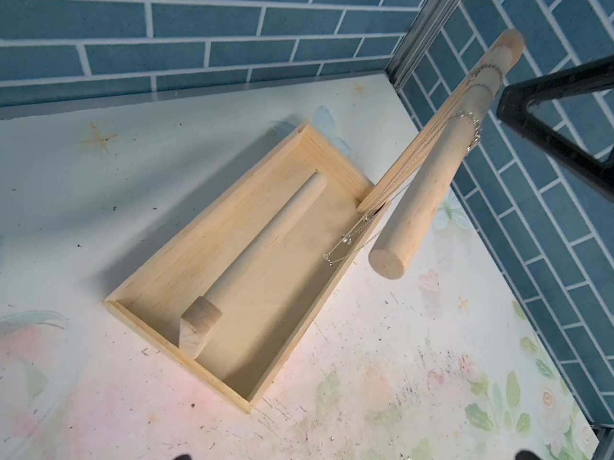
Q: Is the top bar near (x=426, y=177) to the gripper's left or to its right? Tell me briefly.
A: Right, judging by the image.
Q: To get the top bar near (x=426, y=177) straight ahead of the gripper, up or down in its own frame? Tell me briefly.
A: It's up in the gripper's frame.
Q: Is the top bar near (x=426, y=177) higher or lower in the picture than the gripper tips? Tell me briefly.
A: The top bar near (x=426, y=177) is higher in the picture.
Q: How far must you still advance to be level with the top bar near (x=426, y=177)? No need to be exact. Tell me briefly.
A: The top bar near (x=426, y=177): 107 millimeters.
